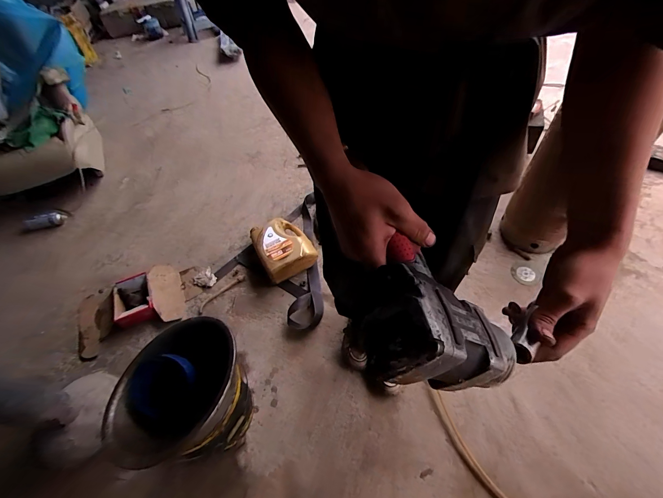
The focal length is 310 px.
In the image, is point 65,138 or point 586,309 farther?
point 65,138

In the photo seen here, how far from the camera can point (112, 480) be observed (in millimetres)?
820

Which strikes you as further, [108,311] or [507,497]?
[108,311]

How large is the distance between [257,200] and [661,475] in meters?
1.82

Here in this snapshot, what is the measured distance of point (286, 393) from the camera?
1067 millimetres

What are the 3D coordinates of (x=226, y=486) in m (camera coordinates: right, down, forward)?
(-0.315, 0.712, 0.929)

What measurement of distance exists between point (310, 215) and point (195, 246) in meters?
0.61

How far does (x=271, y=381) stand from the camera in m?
1.10

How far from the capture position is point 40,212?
77.83 inches

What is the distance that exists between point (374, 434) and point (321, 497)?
0.22m

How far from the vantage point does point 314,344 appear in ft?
3.80

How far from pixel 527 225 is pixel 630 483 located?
0.81 m

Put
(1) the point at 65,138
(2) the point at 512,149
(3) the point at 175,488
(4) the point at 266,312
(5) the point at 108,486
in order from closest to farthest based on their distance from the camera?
(2) the point at 512,149
(5) the point at 108,486
(3) the point at 175,488
(4) the point at 266,312
(1) the point at 65,138

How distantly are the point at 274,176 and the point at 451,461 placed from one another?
156.3cm

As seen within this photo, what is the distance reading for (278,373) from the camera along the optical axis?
1.11 metres

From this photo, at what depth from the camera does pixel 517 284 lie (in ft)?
4.01

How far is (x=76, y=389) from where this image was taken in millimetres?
1065

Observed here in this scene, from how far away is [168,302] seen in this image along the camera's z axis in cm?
135.7

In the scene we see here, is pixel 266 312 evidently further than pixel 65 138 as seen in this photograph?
No

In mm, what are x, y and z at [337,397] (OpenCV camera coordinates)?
(21, 495, 1034)

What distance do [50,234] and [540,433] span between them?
2.50 meters

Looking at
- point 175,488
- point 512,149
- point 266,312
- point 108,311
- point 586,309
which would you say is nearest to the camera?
point 586,309

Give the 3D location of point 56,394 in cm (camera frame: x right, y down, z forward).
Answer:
(-88.0, 46.6, 98.8)
